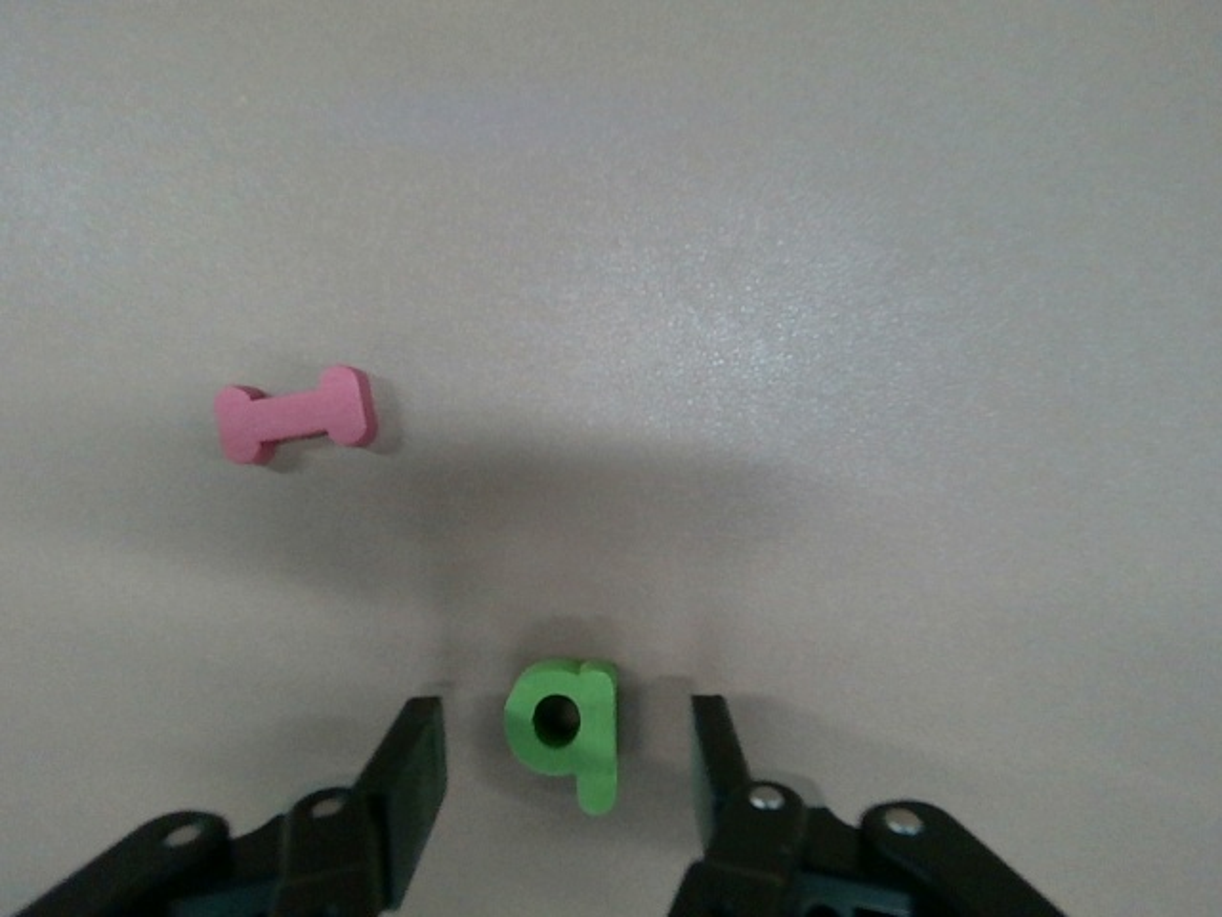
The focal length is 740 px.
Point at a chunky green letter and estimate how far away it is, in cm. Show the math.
Location: (562, 702)
Endpoints: (508, 737), (615, 737)
Size in pixels = 615 - 508 = 107 px
Real size ≈ 2.3 cm
Depth = focal length * real size / size in pixels = 740 * 2.3 / 107 = 15.9 cm
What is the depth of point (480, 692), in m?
0.164
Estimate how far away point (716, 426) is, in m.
0.160
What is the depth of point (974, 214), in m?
0.157
